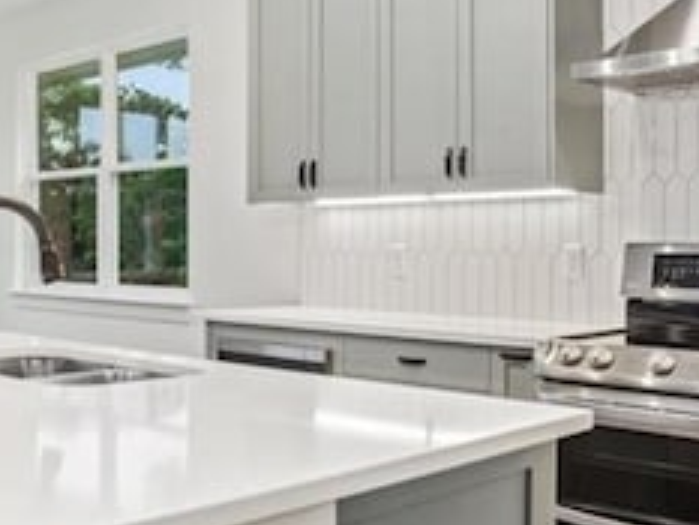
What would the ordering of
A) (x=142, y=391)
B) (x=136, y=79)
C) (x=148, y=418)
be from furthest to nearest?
(x=136, y=79)
(x=142, y=391)
(x=148, y=418)

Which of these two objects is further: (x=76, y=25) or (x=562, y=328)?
(x=76, y=25)

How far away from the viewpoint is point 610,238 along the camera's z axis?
3.56m

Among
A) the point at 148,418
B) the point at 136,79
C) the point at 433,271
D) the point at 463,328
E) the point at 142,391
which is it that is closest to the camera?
the point at 148,418

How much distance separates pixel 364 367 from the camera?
3.54 m

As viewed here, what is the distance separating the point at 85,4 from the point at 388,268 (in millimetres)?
2735

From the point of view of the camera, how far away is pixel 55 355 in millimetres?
2495

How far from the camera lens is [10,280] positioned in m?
6.35

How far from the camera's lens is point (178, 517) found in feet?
3.45

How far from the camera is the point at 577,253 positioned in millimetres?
3651

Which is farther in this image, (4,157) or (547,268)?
(4,157)

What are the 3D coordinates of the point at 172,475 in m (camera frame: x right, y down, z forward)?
(-0.22, 0.26, 1.21)

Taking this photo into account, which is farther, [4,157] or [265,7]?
[4,157]

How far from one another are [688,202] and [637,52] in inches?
22.6

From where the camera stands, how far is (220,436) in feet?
4.77

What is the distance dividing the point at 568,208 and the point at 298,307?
136cm

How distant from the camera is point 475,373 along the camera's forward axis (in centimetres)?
324

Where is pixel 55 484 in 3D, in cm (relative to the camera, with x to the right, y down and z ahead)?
(-35, 26, 116)

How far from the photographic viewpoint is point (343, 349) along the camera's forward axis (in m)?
3.61

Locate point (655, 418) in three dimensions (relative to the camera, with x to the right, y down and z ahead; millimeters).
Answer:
(820, 420, 2839)

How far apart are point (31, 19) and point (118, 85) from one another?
102cm

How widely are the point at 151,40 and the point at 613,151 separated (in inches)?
109

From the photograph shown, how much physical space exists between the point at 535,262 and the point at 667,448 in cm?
109
